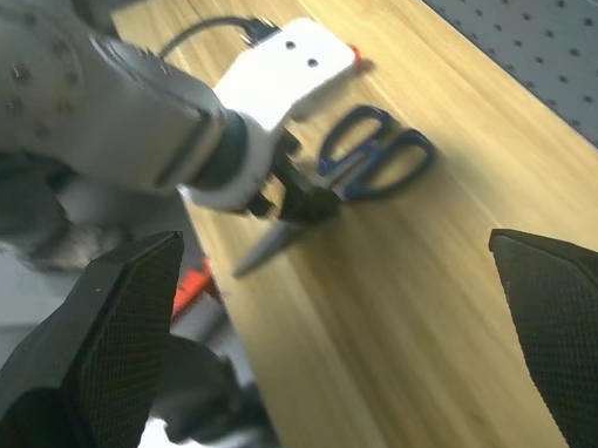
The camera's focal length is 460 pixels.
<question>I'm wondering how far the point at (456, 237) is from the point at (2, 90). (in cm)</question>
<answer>26.5 cm.</answer>
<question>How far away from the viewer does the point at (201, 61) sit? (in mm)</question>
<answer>449 mm.</answer>
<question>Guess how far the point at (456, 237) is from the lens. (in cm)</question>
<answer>31.0 cm.</answer>
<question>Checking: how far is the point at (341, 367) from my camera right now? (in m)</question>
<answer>0.281 m.</answer>
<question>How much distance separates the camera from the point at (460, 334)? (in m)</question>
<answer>0.280 m.</answer>
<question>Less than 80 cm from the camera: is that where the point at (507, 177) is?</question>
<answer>Yes.</answer>
